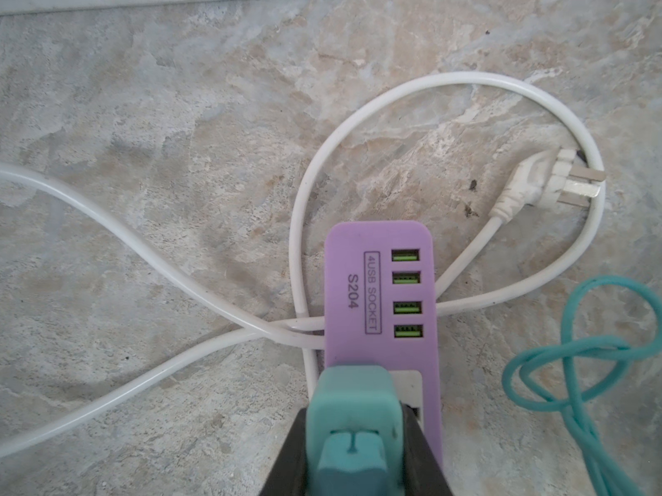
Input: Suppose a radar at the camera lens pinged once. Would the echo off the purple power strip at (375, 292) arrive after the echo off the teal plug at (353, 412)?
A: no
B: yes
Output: B
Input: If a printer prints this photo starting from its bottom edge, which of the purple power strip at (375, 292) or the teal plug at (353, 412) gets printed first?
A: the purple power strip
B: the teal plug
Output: B
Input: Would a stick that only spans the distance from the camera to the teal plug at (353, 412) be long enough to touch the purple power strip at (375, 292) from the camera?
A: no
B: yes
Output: A
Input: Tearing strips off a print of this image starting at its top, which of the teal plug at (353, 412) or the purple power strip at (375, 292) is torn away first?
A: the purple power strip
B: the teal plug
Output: A
